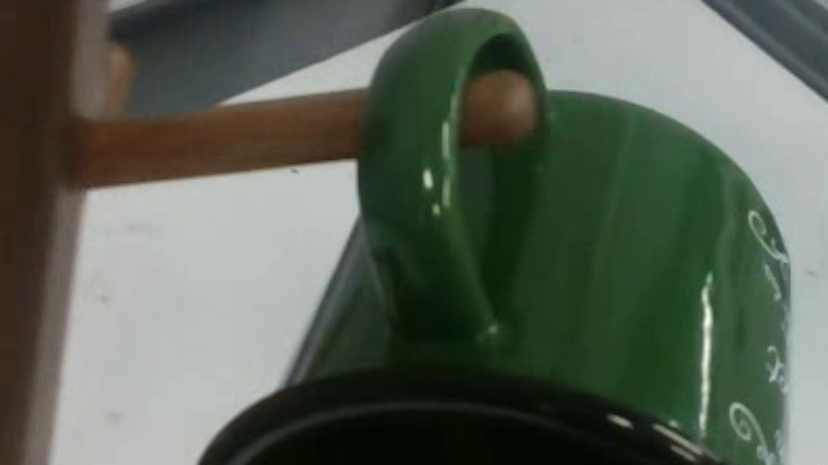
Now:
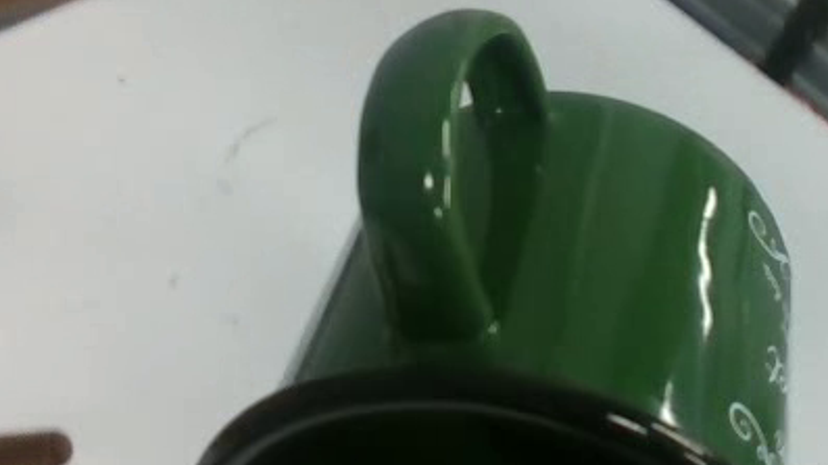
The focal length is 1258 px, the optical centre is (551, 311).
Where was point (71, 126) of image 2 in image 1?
[245, 216]
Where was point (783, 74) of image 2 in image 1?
out of view
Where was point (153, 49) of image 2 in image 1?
hidden
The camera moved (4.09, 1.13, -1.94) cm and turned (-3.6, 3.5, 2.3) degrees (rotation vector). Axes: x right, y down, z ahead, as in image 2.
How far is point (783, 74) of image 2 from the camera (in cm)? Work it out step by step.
Match in image 1: out of view, so can't triangulate
Estimated depth ≈ 87.1 cm
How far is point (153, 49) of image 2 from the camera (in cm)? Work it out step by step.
Match in image 1: hidden, so can't triangulate
Estimated depth ≈ 58.7 cm
